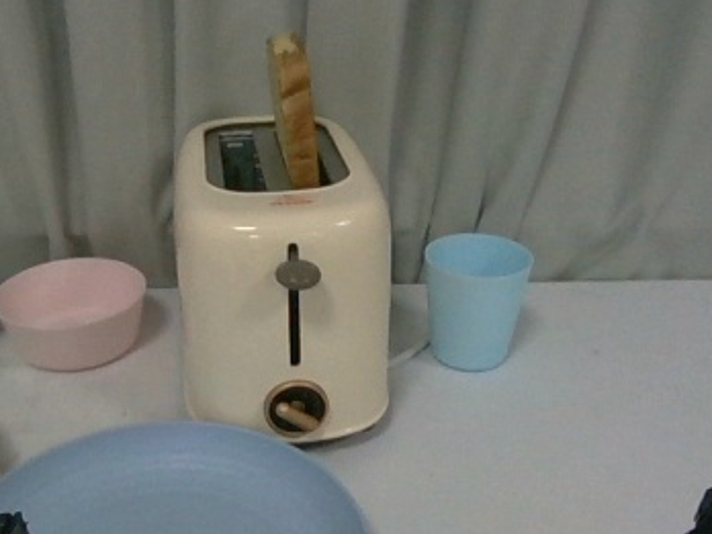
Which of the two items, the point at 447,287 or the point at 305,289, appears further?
the point at 447,287

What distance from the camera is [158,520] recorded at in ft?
1.458

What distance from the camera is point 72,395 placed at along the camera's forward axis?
56.3cm

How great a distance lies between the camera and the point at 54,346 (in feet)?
1.884

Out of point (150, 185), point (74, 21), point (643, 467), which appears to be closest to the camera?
point (643, 467)

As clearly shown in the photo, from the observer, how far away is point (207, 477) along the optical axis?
1.560 ft

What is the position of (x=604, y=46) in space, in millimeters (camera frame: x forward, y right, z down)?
(627, 177, -158)

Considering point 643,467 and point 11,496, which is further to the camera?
point 643,467

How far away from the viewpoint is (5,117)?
614 millimetres

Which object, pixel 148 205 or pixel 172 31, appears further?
pixel 148 205

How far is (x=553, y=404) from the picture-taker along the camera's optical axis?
22.78 inches

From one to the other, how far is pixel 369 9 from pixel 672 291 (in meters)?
0.362

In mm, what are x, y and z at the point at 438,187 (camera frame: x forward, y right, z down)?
(681, 65, -64)

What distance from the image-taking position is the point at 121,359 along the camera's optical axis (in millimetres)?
606

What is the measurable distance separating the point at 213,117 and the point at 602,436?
1.178 feet

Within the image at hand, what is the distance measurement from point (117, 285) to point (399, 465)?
28.5 centimetres

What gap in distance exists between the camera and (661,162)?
682mm

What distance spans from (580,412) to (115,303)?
364 millimetres

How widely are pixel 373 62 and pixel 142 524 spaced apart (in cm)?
36.3

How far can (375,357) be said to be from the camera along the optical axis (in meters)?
0.505

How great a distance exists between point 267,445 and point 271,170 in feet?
0.584

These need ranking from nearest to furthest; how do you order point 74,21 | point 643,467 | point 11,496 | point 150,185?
1. point 11,496
2. point 643,467
3. point 74,21
4. point 150,185

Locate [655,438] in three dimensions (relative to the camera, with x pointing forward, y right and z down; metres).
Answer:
(0.549, 0.194, 0.113)
